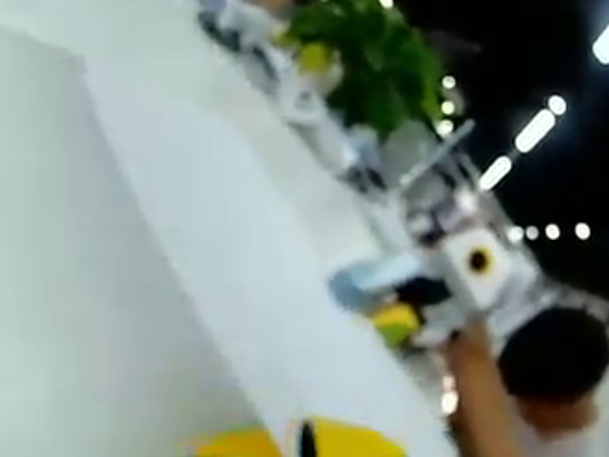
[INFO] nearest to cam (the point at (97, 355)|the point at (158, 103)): point at (97, 355)
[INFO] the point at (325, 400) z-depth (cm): 17.3
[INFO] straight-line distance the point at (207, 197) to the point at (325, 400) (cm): 11.8
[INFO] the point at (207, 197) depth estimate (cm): 20.3
